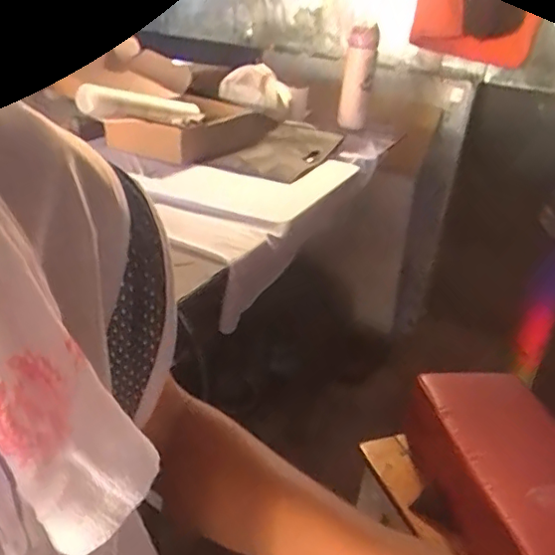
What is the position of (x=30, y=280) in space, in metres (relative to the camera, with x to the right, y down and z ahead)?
(-0.092, 0.001, 0.218)

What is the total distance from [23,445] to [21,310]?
0.155ft

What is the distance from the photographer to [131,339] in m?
0.324

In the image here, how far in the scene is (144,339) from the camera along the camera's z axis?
330mm

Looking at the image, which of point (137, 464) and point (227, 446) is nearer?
point (137, 464)

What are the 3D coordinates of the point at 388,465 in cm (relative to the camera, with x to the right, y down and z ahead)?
(17.9, 30.4, 94.3)

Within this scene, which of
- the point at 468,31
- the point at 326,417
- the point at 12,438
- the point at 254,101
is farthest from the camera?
the point at 326,417

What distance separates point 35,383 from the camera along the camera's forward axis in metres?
0.212

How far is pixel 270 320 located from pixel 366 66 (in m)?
1.085

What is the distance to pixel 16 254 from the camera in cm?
21.5

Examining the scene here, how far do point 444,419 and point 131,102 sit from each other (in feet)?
2.850

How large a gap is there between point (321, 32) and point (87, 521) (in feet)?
7.043

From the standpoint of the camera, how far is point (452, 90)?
71.28 inches

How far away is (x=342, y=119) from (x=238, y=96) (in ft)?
1.024

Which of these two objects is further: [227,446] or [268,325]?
[268,325]

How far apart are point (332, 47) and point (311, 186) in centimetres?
106.7

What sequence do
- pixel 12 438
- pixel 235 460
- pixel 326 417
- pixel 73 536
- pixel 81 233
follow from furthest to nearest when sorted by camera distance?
pixel 326 417 → pixel 235 460 → pixel 81 233 → pixel 73 536 → pixel 12 438

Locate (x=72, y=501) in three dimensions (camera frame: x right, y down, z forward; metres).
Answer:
(-0.077, 0.084, 0.219)

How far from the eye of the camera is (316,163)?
48.97 inches

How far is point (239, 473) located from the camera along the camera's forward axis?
0.413 meters

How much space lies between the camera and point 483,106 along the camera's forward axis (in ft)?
6.799

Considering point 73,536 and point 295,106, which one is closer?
point 73,536

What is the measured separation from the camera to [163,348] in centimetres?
34.0
